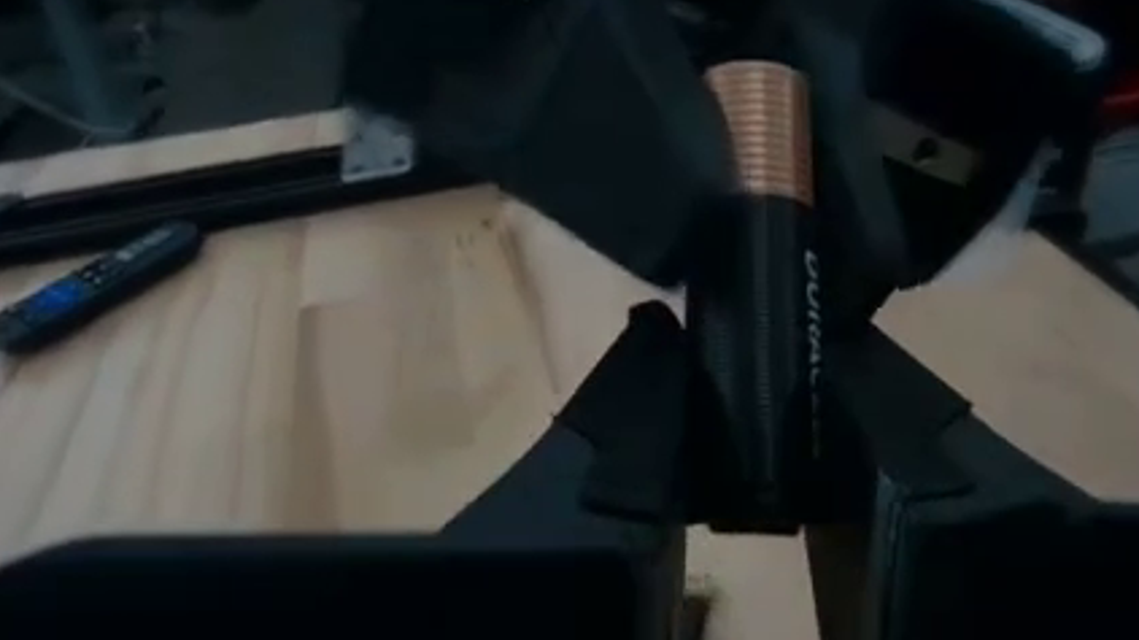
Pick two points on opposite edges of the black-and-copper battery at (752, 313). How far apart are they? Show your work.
Physical span ≈ 5.0 cm
Edges: (748, 60), (757, 530)
Span in pixels = sqrt((757 - 748)^2 + (530 - 60)^2) = 470 px
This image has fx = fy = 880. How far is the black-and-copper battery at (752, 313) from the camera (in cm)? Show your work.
Depth = focal length * physical span / span in pixels = 880 * 5.0 / 470 = 9.4 cm
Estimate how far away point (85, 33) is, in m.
2.56
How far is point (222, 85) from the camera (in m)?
3.03
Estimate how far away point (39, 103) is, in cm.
265.7
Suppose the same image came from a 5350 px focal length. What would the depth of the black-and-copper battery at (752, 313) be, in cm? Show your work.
Depth = focal length * physical span / span in pixels = 5350 * 5.0 / 470 = 56.9 cm
